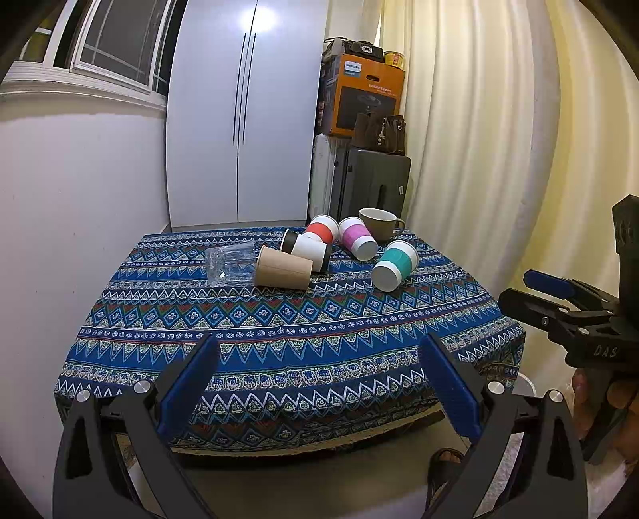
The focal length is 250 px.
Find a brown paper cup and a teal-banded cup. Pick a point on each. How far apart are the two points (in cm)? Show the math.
Brown paper cup: pixel (282, 268), depth: about 38.5 cm
Teal-banded cup: pixel (394, 264), depth: about 41.6 cm
Gap across the image: about 18.8 cm
Depth gap = 41.6 - 38.5 = 3.1 cm
Straight-line distance = sqrt(gap across the image^2 + depth gap^2) = sqrt(18.8^2 + 3.1^2) = 19.1 cm
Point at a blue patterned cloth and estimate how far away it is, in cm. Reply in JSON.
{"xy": [280, 331], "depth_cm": 32.4}
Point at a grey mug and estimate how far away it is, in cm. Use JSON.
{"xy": [380, 224], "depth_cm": 58.8}
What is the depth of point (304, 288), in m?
0.40
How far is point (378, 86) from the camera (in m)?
1.13
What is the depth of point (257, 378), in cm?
25.6
